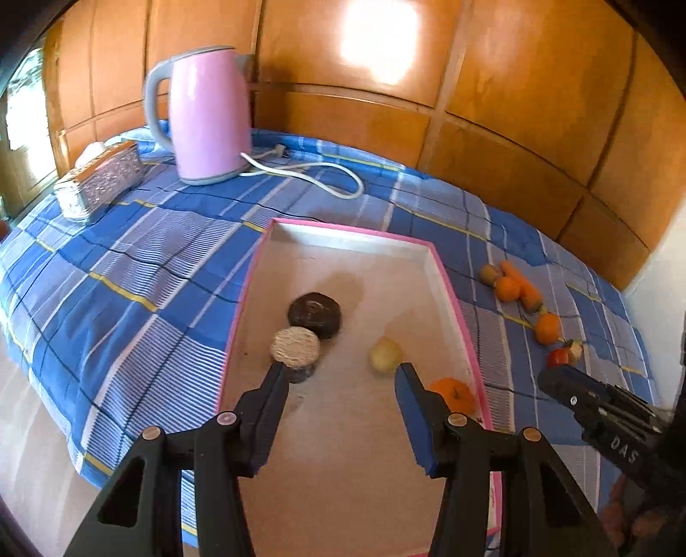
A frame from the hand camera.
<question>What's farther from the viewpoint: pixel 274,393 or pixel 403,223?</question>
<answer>pixel 403,223</answer>
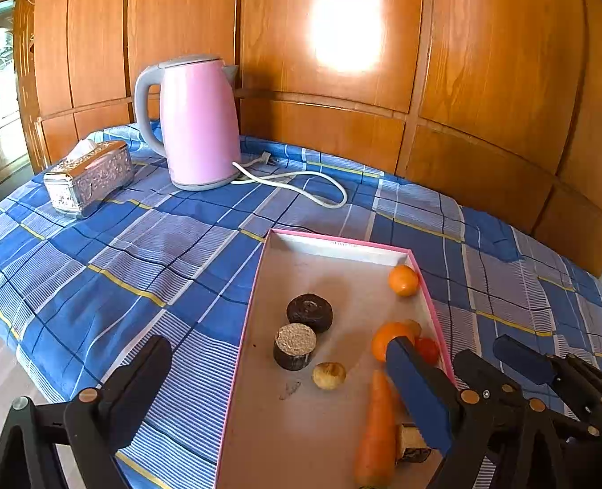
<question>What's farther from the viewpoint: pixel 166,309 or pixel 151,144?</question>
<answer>pixel 151,144</answer>
